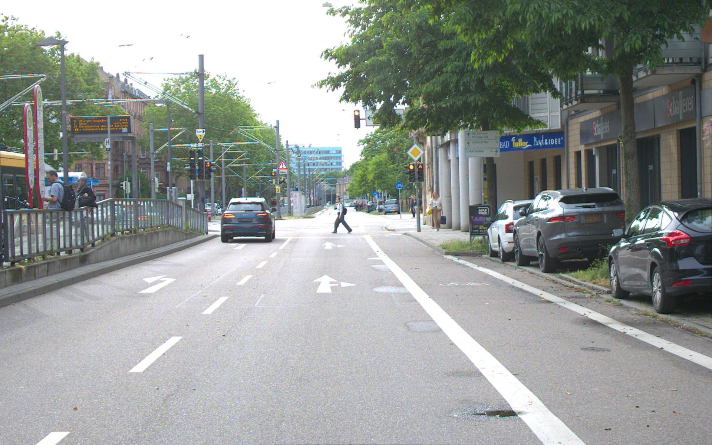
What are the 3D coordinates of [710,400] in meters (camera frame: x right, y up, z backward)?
(2.66, -1.35, -9.46)

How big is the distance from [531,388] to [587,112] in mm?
37765

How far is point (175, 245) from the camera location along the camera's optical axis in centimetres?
3723

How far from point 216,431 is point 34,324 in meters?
7.71

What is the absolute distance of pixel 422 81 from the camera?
114 feet

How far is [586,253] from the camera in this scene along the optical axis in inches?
982

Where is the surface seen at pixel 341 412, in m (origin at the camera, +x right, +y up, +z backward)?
(-0.08, -1.36, -8.93)

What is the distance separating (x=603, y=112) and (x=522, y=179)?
52.0ft

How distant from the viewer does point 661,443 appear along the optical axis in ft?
25.5

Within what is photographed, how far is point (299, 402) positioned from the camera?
31.2 feet

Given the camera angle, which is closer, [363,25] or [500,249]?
[500,249]

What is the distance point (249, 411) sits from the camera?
353 inches

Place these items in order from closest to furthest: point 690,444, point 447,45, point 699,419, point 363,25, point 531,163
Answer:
point 690,444 < point 699,419 < point 447,45 < point 363,25 < point 531,163

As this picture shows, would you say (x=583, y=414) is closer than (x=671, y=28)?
Yes

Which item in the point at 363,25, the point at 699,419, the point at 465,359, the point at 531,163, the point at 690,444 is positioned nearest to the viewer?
the point at 690,444

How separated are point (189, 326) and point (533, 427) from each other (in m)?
7.42

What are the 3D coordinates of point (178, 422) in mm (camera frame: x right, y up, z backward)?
(-1187, -1371, -8589)

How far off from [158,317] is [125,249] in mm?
14452

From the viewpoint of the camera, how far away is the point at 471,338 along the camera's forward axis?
14.0m

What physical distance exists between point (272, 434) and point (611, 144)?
3577 centimetres

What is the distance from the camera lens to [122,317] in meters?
16.3

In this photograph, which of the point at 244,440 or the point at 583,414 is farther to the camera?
the point at 583,414

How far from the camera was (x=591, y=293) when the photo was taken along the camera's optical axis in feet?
66.7
